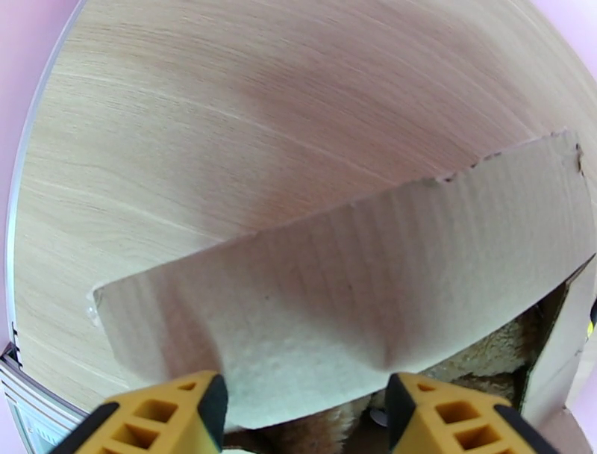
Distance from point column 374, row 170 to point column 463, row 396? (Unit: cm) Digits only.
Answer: 20.4
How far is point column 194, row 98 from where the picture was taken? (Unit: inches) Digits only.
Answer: 8.5
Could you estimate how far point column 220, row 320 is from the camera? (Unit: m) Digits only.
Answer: 0.092
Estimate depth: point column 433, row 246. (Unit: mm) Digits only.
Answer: 97
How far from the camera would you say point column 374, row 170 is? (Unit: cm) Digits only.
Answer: 24.8
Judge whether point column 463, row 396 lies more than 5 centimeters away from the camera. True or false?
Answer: true
